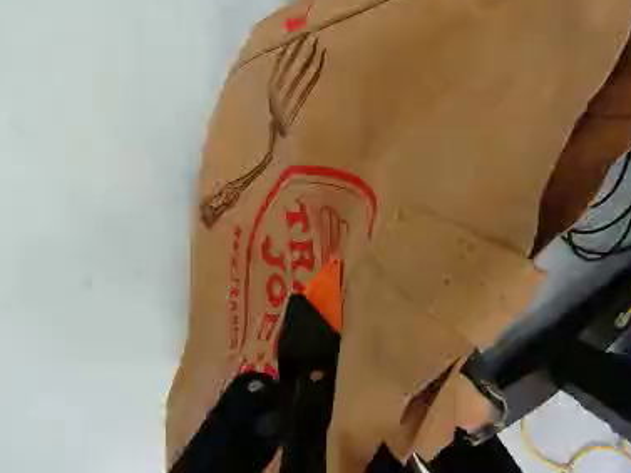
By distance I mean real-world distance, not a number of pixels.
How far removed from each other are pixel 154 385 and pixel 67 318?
0.108m

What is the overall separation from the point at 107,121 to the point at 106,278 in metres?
0.148

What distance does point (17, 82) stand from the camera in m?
0.351

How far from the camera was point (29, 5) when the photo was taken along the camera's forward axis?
342 mm

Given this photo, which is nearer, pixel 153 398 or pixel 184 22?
pixel 184 22

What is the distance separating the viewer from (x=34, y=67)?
0.352 meters

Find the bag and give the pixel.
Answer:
(442,72)

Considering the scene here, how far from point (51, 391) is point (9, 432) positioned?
51 mm

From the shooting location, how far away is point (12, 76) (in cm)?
34.9

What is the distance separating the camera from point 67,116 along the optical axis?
36.6 centimetres

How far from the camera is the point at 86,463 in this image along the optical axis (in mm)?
431

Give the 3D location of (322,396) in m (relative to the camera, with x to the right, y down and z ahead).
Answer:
(0.002, 0.048, 0.123)

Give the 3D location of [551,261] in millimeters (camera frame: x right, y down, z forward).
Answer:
(355, 38, 574)

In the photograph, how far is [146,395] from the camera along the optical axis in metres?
0.435

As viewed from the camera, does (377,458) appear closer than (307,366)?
Yes

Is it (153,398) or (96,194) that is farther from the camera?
(153,398)

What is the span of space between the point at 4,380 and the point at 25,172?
0.635ft

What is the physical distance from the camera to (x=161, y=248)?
0.411 m
